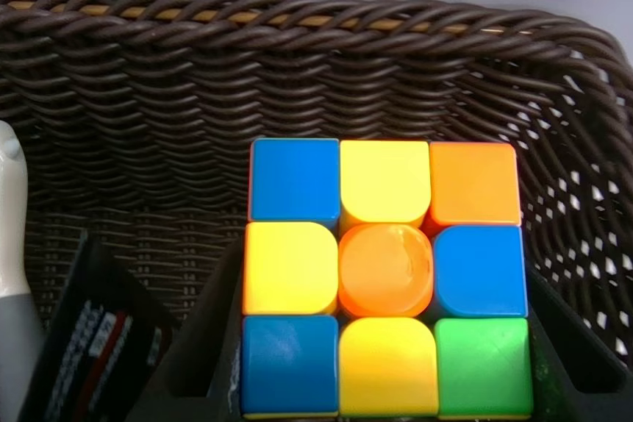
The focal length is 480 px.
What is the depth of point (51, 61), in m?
0.143
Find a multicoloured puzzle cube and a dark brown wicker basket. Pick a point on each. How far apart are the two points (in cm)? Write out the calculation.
Multicoloured puzzle cube: at (387, 335), depth ≈ 9.8 cm
Dark brown wicker basket: at (139, 87), depth ≈ 15.4 cm
Offset in the image plane ≈ 10.4 cm
Depth offset = 15.4 − 9.8 = 5.6 cm
Distance = √(offset in the image plane² + depth offset²) = √(10.4² + 5.6²) = 11.8 cm
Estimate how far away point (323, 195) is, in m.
0.103
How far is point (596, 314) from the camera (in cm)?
14.7
